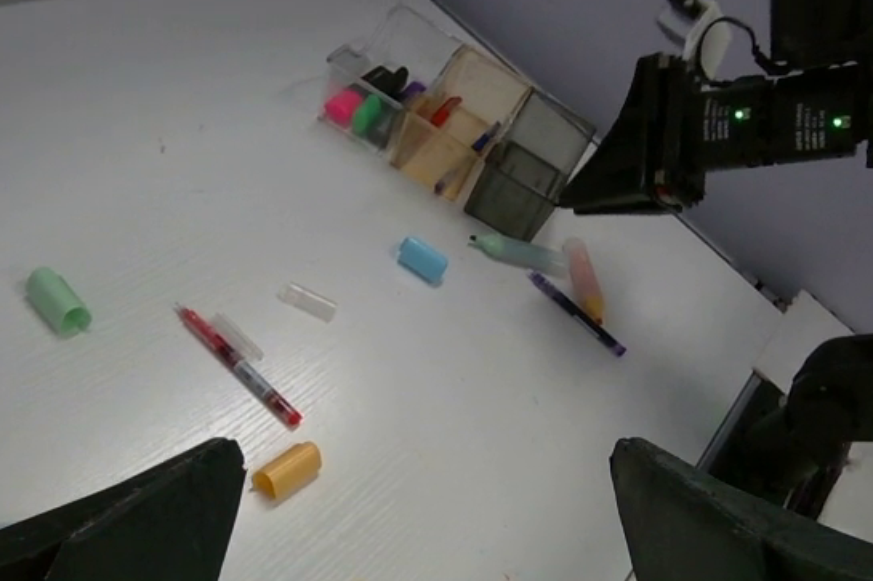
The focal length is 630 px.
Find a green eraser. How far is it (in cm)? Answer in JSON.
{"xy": [52, 296], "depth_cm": 38.8}
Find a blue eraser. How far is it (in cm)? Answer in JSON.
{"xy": [418, 256], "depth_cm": 53.3}
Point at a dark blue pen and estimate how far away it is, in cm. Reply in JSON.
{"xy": [539, 280], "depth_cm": 59.3}
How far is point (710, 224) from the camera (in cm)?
78.7
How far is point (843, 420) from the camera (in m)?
0.469
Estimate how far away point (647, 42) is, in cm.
72.1
